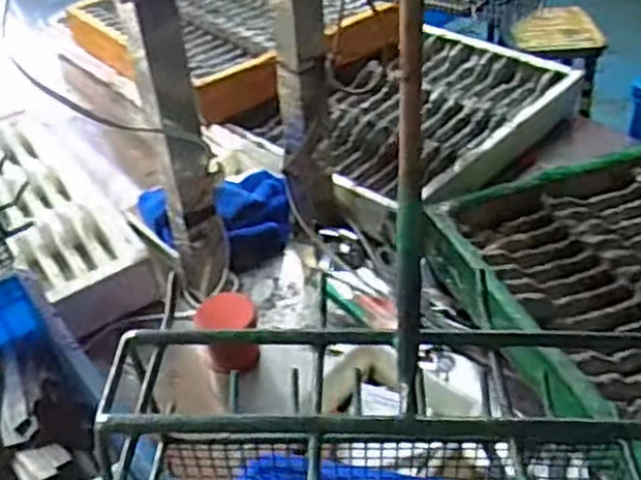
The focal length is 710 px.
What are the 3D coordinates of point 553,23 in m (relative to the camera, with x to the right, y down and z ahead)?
(0.618, -0.574, 1.882)

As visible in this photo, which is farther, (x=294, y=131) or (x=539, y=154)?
(x=539, y=154)

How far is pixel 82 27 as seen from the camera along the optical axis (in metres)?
1.424

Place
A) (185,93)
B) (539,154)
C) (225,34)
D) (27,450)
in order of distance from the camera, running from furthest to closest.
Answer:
1. (225,34)
2. (539,154)
3. (185,93)
4. (27,450)

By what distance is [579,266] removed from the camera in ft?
3.069

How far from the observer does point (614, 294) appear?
90.1cm

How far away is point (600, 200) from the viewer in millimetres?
1043

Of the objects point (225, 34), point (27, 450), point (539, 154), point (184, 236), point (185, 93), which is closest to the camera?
point (27, 450)

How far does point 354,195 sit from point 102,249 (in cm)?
39.0

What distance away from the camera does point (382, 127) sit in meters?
1.210

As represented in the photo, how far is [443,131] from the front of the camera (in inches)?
48.14

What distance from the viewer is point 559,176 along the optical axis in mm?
1074

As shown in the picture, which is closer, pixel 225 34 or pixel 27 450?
pixel 27 450

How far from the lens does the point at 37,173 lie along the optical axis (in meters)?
1.202

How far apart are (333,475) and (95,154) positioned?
0.994m

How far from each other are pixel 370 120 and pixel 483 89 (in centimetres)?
23.5

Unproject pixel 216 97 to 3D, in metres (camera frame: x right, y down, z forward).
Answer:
(-0.180, -0.246, 1.223)

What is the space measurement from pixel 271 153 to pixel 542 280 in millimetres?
489

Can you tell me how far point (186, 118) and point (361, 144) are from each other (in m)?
0.422

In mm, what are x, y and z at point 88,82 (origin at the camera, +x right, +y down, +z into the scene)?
(-506, -344, 1542)

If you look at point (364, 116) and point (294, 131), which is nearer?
point (294, 131)

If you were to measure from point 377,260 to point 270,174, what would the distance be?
24.3 cm

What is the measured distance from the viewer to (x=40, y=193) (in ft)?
3.820
